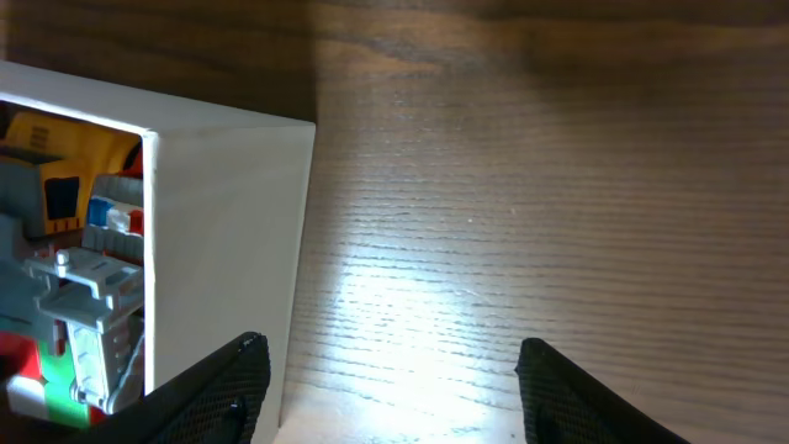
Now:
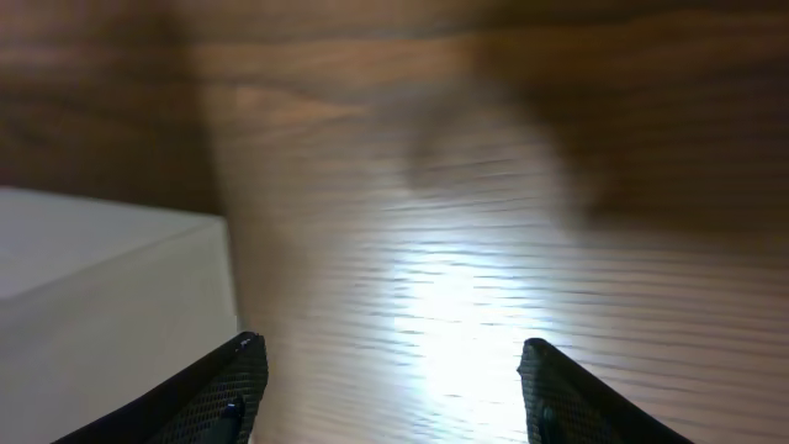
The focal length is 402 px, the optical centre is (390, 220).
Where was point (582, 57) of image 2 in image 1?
[604, 45]
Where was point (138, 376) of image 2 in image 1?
[242, 267]
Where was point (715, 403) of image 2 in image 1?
[668, 291]
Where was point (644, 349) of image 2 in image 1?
[626, 255]
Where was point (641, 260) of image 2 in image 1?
[629, 189]
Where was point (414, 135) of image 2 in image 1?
[476, 91]
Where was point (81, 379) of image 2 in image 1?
[219, 253]
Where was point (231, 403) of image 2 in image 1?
on the gripper
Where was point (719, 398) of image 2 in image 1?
[670, 288]
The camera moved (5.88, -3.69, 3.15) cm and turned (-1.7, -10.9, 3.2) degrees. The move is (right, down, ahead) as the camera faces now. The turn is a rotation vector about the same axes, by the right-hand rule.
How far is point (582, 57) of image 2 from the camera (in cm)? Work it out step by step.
Match in image 1: (604, 45)
Lens distortion: small
Corrected for the turn = (604, 45) rotated by (1.7, 10.9, -3.2) degrees = (706, -10)
Shift in x = 706 - 582 = 124 px
Pixels from centre = 706 - 390 = 316 px
Depth = (focal length * move right - pixels from centre * move ahead) / shift = (402 * 5.88 - 316 * 3.15) / 124 = (2363.76 - 995.4) / 124 = 1368.36 / 124 = 11.0 cm
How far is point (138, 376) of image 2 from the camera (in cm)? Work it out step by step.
Match in image 1: (242, 267)
Lens distortion: small
Corrected for the turn = (242, 267) rotated by (1.7, 10.9, -3.2) degrees = (327, 259)
Shift in x = 327 - 138 = 189 px
Pixels from centre = 327 - 390 = -63 px
Depth = (focal length * move right - pixels from centre * move ahead) / shift = (402 * 5.88 - (-63) * 3.15) / 189 = (2363.76 - (-198.45)) / 189 = 2562.21 / 189 = 13.6 cm
